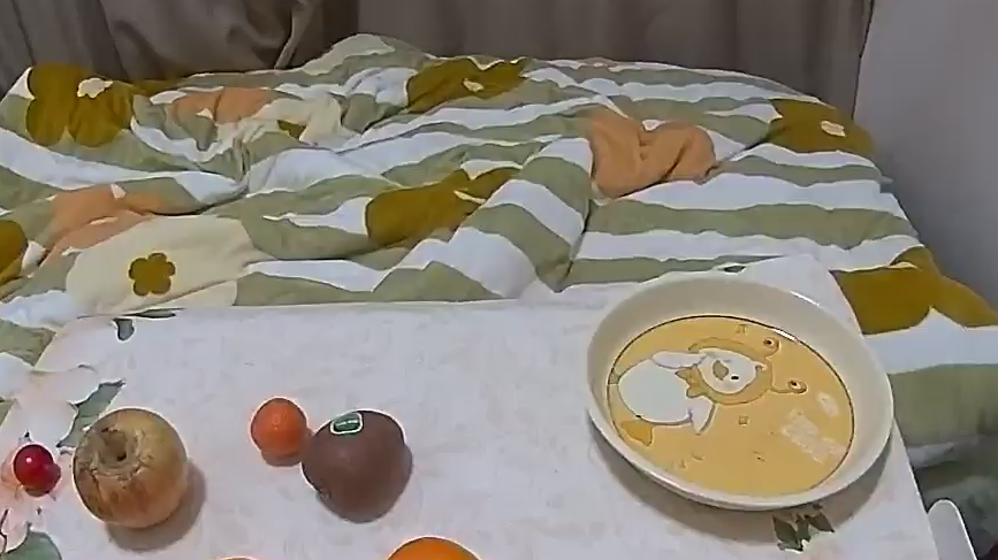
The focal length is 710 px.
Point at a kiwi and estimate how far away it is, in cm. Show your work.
Position in the image: (358, 463)
Edges: (319, 494), (402, 432)
Apparent size = √((402 - 319)² + (494 - 432)²) = 104 px
Actual size ≈ 6.0 cm
Depth = focal length × actual size / apparent size = 710 × 6.0 / 104 = 41.0 cm
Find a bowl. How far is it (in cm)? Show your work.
Position in the image: (747, 360)
Edges: (586, 363), (891, 424)
Apparent size = √((891 - 586)² + (424 - 363)²) = 311 px
Actual size ≈ 19.7 cm
Depth = focal length × actual size / apparent size = 710 × 19.7 / 311 = 45.0 cm
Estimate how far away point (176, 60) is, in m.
1.270
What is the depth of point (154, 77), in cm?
129.2
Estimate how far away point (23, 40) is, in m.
1.166
